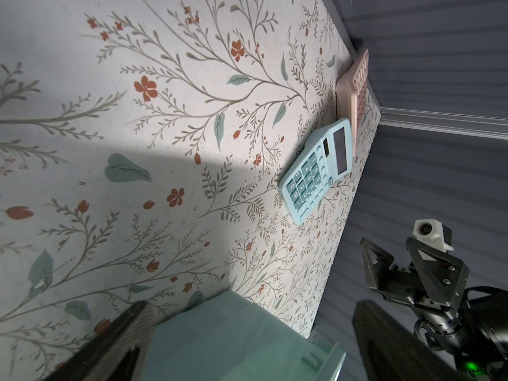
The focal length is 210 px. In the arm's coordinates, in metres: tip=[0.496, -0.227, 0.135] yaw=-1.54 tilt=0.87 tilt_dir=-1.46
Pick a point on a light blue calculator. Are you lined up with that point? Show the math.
Light blue calculator: pixel (317, 171)
Where the gripper would land if it went straight down: (135, 220)
Gap right in the picture ≈ 0.260 m
Gap up in the picture ≈ -0.026 m, ignoring height (the point only appears above the landing spot because of the viewpoint)
Picture right, in the arm's axes = (cos(yaw), sin(yaw)) = (cos(-1.54), sin(-1.54)) = (0.031, -1.000)
Picture up, in the arm's axes = (-sin(yaw), cos(yaw)) = (1.000, 0.031)
Move = gap right × picture right + gap up × picture up = 0.260 × (0.031, -1.000) + (-0.026) × (1.000, 0.031) = (-0.018, -0.261) m
Target = tip + move = (0.496, -0.227) + (-0.018, -0.261) = (0.478, -0.488) m
Length of the move = √((-0.018)² + (-0.261)²) = 0.262 m
Lined up (within 0.02 m)? 0.262 ≥ 0.02, so no
